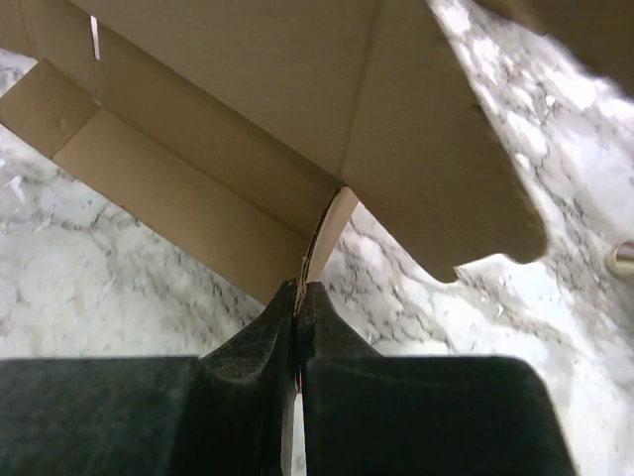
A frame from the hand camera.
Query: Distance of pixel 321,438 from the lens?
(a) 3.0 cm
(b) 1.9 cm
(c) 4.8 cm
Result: (a)
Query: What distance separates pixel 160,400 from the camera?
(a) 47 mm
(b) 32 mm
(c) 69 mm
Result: (b)
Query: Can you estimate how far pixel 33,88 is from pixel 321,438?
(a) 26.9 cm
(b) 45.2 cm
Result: (a)
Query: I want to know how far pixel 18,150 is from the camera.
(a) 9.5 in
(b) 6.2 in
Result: (a)
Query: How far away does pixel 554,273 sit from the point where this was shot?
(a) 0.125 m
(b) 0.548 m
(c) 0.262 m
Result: (c)
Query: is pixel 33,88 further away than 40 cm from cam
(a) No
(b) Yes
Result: (a)
